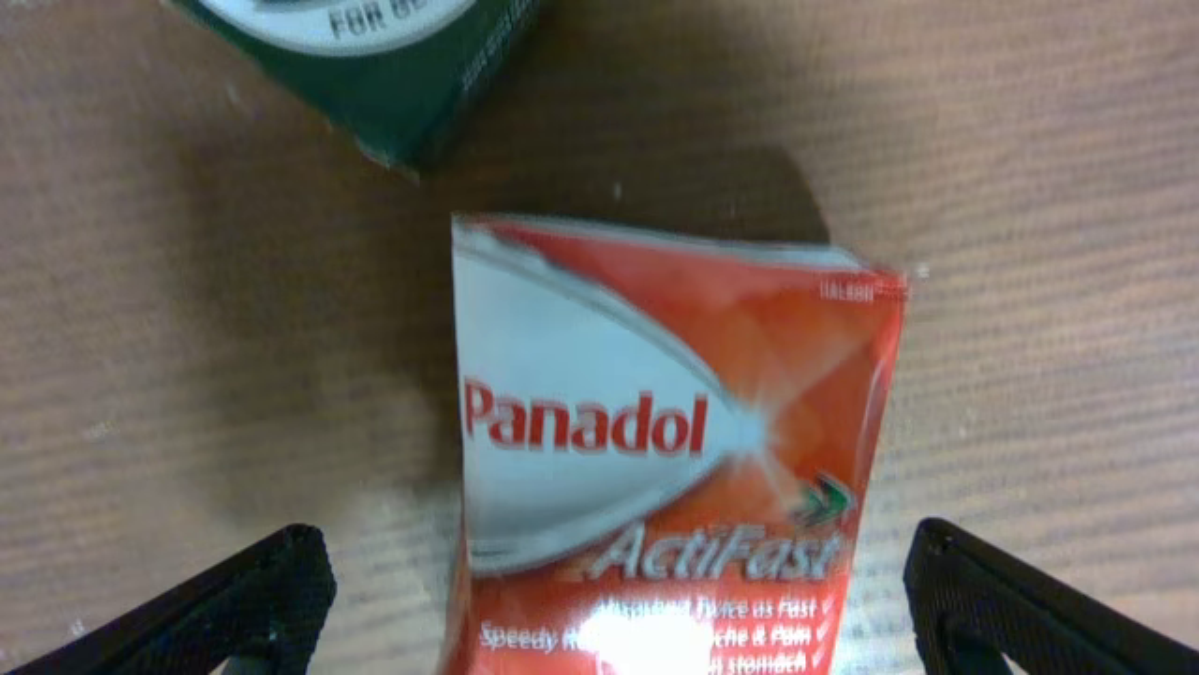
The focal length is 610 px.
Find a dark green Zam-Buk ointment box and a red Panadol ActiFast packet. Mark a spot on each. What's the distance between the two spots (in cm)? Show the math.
Dark green Zam-Buk ointment box: pixel (388, 62), depth: about 8.8 cm
Red Panadol ActiFast packet: pixel (677, 359), depth: about 8.9 cm
Difference across the image: about 6.0 cm
Depth difference = 8.9 - 8.8 = 0.1 cm
Straight-line distance = sqrt(difference across the image^2 + depth difference^2) = sqrt(6.0^2 + 0.1^2) = 6.0 cm
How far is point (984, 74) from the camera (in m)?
0.120
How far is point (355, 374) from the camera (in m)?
0.120
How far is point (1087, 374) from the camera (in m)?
0.133
